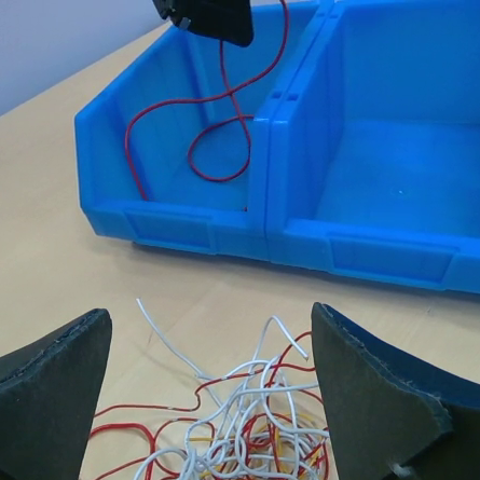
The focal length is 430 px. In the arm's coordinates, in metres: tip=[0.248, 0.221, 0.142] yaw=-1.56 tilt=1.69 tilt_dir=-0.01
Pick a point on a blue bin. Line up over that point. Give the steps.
Blue bin: pixel (417, 164)
Going straight down, the gripper lands at: (258, 453)
Gap right in the image ~ 0.158 m
Gap up in the image ~ 0.234 m
Image right, in the arm's axes = (cos(yaw), sin(yaw)) = (cos(-1.56), sin(-1.56)) = (0.011, -1.000)
Image up, in the arm's axes = (-sin(yaw), cos(yaw)) = (1.000, 0.011)
Move = gap right * image right + gap up * image up = 0.158 * (0.011, -1.000) + 0.234 * (1.000, 0.011) = (0.236, -0.155) m
Target = tip + move = (0.248, 0.221) + (0.236, -0.155) = (0.484, 0.066) m
Length of the move = sqrt(0.236**2 + (-0.155)**2) = 0.282 m
Already lined up (within 0.02 m)? 0.282 >= 0.02, so no
